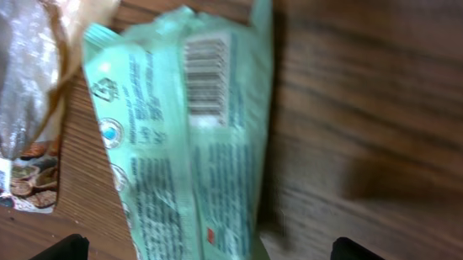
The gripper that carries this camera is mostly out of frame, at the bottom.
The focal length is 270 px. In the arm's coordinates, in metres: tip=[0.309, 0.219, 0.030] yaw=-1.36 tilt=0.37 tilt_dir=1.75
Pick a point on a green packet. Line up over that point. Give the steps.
Green packet: pixel (178, 72)
Spot straight below the gripper: (223, 235)
Error right in the picture ≈ -0.020 m
Error up in the picture ≈ 0.056 m
Picture right, in the arm's axes = (cos(yaw), sin(yaw)) = (cos(-1.36), sin(-1.36)) = (0.209, -0.978)
Picture up, in the arm's axes = (-sin(yaw), cos(yaw)) = (0.978, 0.209)
Move = error right × picture right + error up × picture up = -0.020 × (0.209, -0.978) + 0.056 × (0.978, 0.209) = (0.051, 0.031) m
New position = tip + move = (0.309, 0.219) + (0.051, 0.031) = (0.360, 0.250) m
Distance to move = √(0.051² + 0.031²) = 0.060 m
Lined up before moving (within 0.02 m)? 0.060 ≥ 0.02, so no
